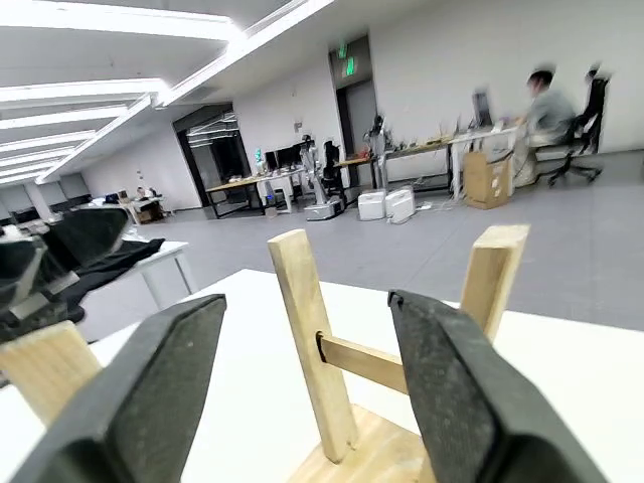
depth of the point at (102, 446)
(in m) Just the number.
0.049
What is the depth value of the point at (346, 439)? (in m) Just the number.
0.274
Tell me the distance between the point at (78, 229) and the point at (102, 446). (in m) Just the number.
0.220
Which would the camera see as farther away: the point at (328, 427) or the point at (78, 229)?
point at (328, 427)
